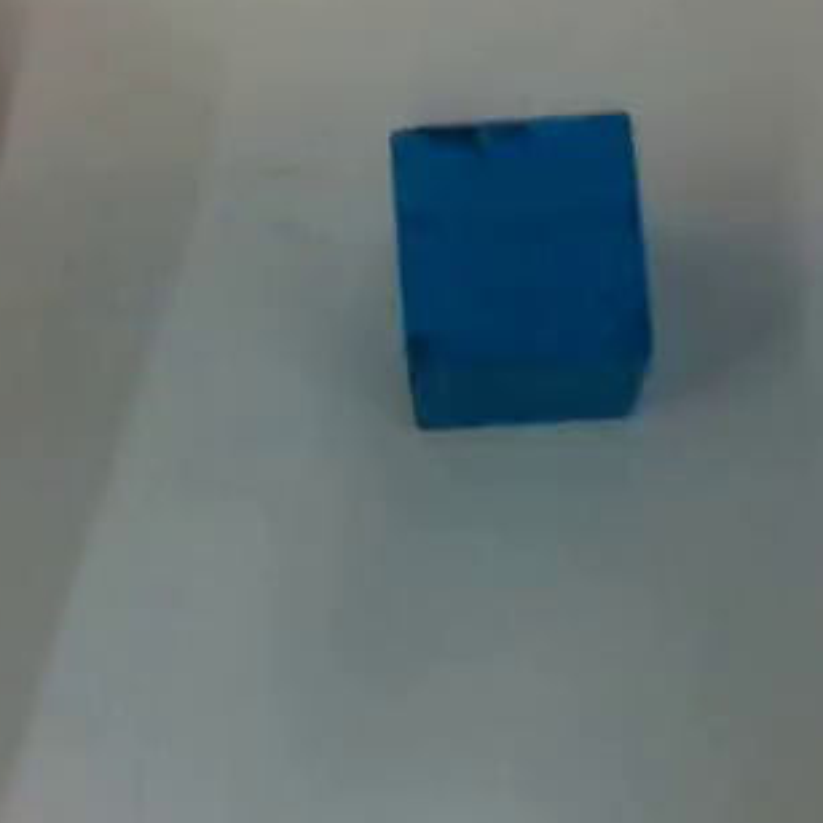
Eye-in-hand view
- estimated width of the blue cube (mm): 50
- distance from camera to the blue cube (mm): 338
